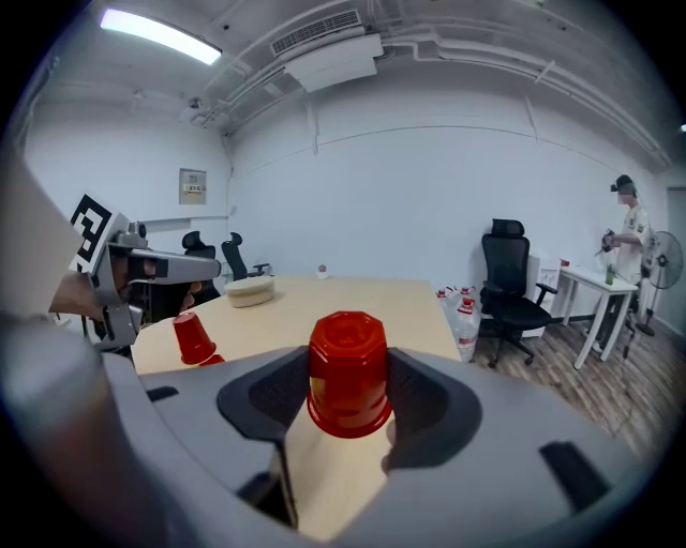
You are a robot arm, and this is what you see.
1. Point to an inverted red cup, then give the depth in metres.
(347, 359), 0.08 metres
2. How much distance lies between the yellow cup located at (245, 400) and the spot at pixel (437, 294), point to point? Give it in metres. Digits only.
no yellow cup in view
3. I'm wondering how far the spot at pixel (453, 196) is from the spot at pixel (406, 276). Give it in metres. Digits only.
0.95
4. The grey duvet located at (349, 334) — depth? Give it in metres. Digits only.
not in view
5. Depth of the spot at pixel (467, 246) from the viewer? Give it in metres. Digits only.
1.38
